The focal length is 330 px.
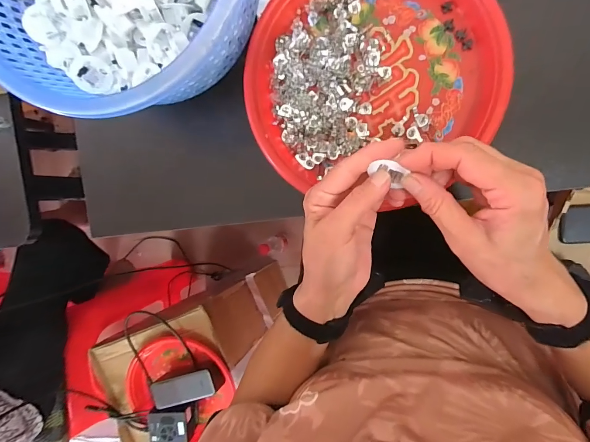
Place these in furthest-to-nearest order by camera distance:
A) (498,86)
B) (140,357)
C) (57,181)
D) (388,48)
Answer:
(140,357) > (57,181) > (388,48) > (498,86)

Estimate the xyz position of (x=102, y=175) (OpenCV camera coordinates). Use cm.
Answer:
(-23.5, -5.7, 44.5)

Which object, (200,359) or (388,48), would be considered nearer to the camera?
(388,48)

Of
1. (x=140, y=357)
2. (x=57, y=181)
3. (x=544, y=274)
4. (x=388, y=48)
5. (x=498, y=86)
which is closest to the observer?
(x=544, y=274)

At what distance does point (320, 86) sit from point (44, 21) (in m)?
0.268

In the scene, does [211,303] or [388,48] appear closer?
[388,48]

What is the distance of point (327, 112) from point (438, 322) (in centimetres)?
24.3

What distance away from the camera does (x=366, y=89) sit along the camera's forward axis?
1.066 feet

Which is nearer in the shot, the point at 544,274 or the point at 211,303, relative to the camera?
the point at 544,274

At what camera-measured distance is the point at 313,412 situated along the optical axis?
29.4cm

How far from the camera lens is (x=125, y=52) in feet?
1.107

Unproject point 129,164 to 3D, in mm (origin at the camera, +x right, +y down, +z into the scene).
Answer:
(-215, -74, 468)

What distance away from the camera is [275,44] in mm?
344

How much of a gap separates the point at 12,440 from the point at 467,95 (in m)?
0.947

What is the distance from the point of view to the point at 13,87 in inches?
12.18

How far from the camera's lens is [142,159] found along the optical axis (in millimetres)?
479

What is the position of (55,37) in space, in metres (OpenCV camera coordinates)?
(-0.230, -0.180, 0.354)

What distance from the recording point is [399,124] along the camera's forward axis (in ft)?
1.046

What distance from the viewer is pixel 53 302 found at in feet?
2.424

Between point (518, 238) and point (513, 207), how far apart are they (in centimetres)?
2.1

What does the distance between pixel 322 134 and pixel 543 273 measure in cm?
23.0

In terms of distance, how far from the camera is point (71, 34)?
13.90 inches

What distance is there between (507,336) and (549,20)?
33.8cm
